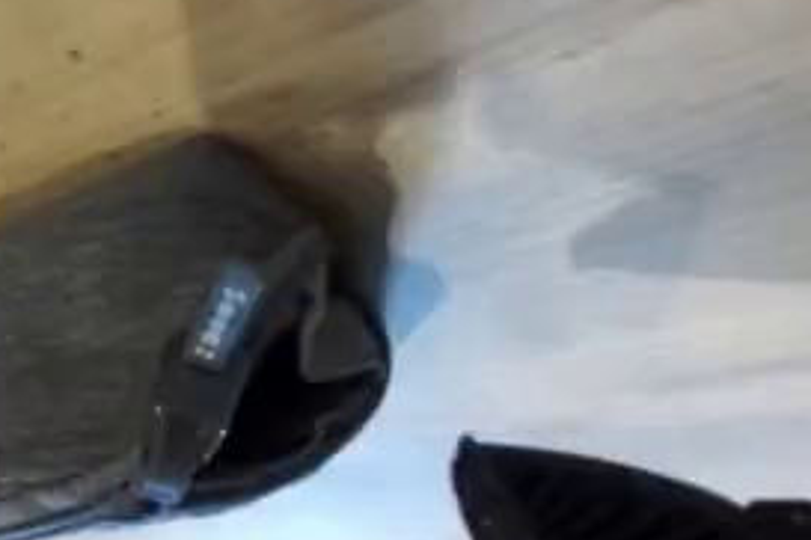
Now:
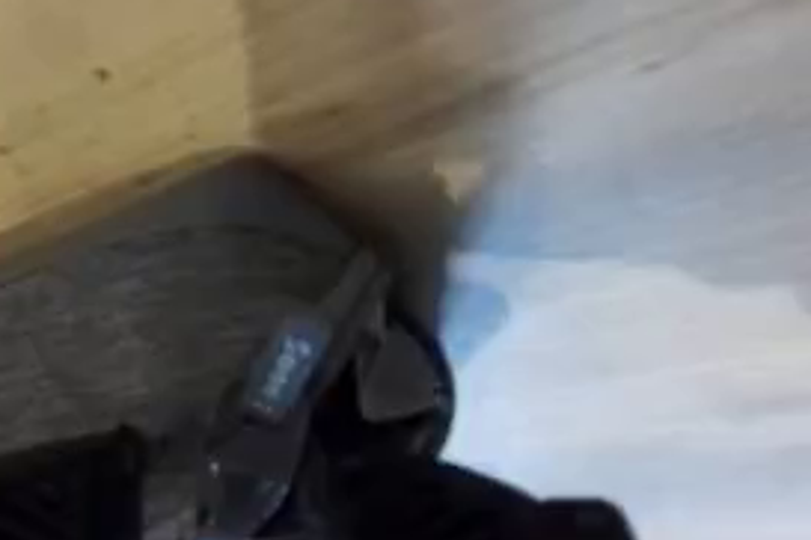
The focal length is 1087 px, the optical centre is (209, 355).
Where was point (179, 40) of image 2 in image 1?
[146, 22]
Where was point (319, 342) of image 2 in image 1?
[255, 291]
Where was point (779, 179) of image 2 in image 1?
[686, 162]
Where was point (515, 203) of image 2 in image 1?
[449, 183]
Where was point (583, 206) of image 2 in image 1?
[512, 186]
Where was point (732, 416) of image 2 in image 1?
[650, 392]
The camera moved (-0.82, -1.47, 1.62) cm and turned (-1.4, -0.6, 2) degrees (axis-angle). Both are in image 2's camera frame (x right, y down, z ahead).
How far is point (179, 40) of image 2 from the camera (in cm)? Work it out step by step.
Same point in image 1: (146, 22)
Lens distortion: small
Without the rotation = (146, 22) rotated by (1.4, 0.6, -2) degrees = (145, -5)
Disparity in y = -5 − 40 = -45 px
Pixels from centre = -5 − 355 = -360 px
Depth = (focal length × move down − pixels from centre × move ahead) / disparity = (1087 × (-1.47) − (-360) × 1.62) / (-45) = (-1597.89 − (-583.2)) / (-45) = -1014.69 / (-45) = 22.5 cm
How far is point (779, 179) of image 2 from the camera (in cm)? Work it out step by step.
Same point in image 1: (686, 162)
Lens distortion: small
Without the rotation = (686, 162) rotated by (1.4, 0.6, -2) degrees = (694, 117)
Disparity in x = 694 − 779 = -85 px
Pixels from centre = 694 − 209 = 485 px
Depth = (focal length × move right − pixels from centre × move ahead) / disparity = (1087 × (-0.82) − 485 × 1.62) / (-85) = (-891.34 − 785.7) / (-85) = -1677.04 / (-85) = 19.7 cm
